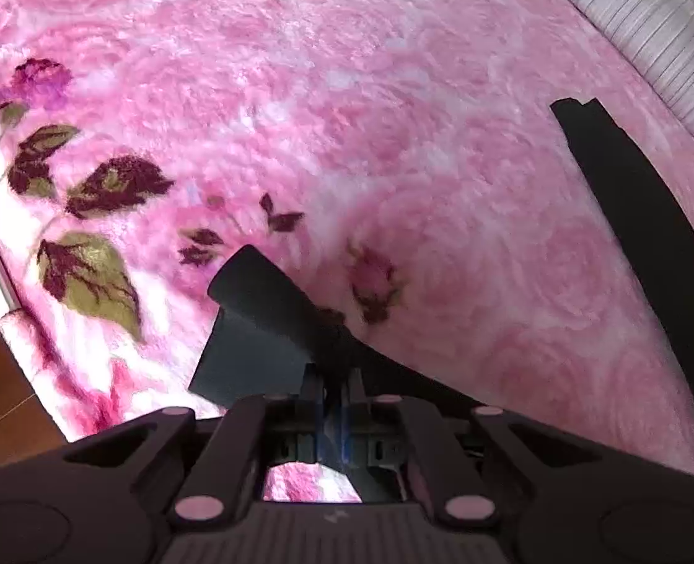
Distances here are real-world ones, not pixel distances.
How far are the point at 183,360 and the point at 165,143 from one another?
5.55 inches

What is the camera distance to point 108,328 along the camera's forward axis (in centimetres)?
22.6

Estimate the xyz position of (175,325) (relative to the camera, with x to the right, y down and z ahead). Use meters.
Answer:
(-0.093, 0.024, 0.237)

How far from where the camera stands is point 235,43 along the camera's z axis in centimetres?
32.4

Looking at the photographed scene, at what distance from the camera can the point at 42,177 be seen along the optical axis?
0.236 metres

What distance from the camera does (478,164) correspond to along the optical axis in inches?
14.49

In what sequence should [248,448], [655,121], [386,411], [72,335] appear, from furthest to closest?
[655,121]
[72,335]
[386,411]
[248,448]

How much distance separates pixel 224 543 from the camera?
5.3 centimetres

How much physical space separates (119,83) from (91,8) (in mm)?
99

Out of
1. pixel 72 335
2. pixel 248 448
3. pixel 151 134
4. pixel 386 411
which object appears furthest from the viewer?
pixel 151 134

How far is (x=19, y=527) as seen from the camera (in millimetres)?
47

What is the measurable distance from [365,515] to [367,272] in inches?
9.34

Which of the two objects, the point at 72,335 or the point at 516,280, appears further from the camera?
the point at 516,280

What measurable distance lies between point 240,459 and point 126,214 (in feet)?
0.715

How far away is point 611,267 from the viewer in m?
0.386

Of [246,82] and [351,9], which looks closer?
[246,82]

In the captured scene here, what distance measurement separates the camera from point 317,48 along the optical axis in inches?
13.93

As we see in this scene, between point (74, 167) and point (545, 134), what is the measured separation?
42.1 cm

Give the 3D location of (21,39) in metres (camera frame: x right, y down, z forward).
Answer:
(-0.255, -0.188, 0.256)

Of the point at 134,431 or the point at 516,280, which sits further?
the point at 516,280

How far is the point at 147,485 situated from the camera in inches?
2.63

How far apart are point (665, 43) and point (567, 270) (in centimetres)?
49.0

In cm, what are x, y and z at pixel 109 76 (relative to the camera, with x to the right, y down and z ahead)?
(-17.0, -14.6, 27.5)
